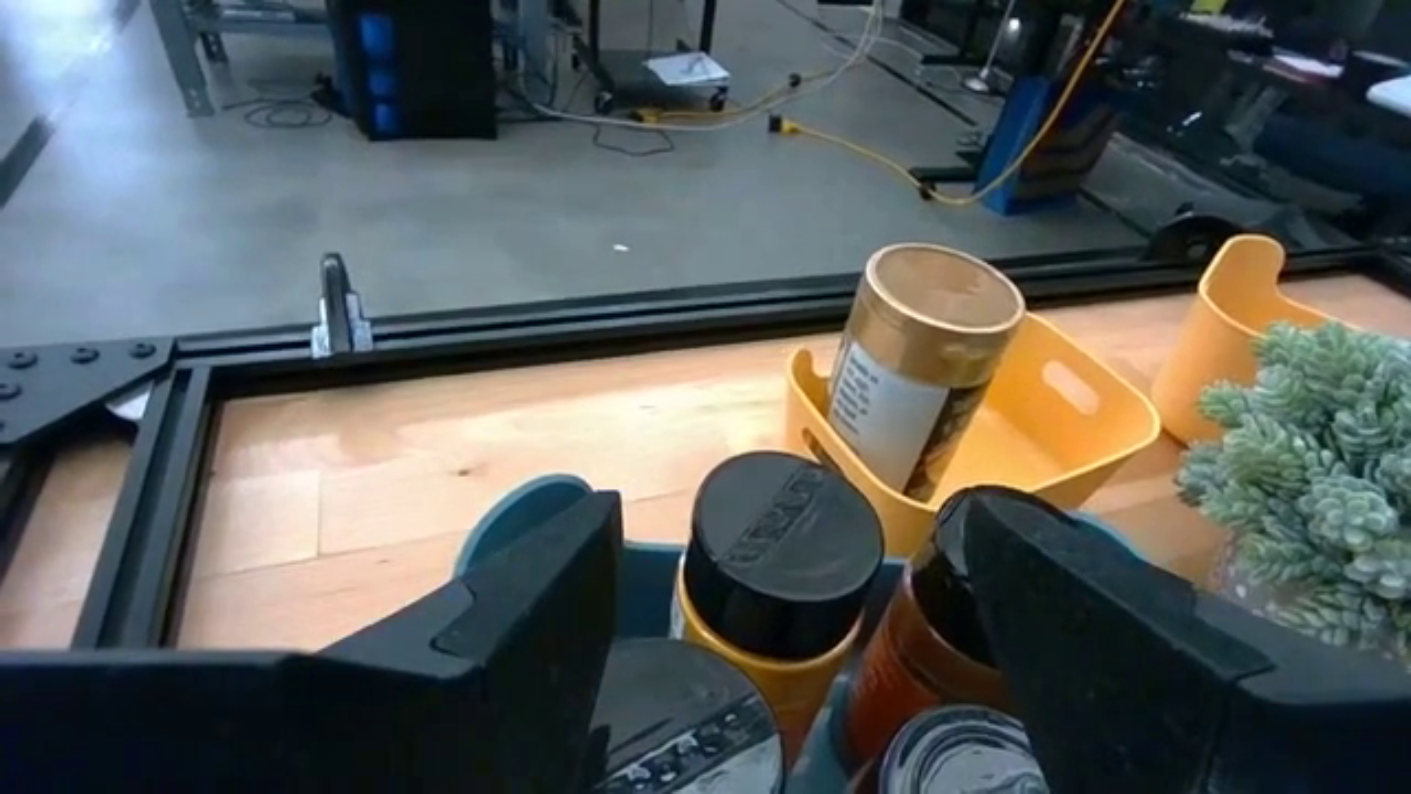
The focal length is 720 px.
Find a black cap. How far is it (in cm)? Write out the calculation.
Location: (785, 530)
Endpoints: (743, 650), (812, 464)
Apparent size = √((812 - 743)² + (650 - 464)²) = 198 px
Real size ≈ 4.7 cm
Depth = focal length · real size / apparent size = 720 · 4.7 / 198 = 17.1 cm
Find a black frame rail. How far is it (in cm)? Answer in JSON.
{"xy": [223, 367], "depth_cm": 31.5}
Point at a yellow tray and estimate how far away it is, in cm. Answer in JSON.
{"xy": [1065, 420], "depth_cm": 35.4}
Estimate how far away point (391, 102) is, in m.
2.448
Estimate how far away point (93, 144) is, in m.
2.269
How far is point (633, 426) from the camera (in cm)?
34.7
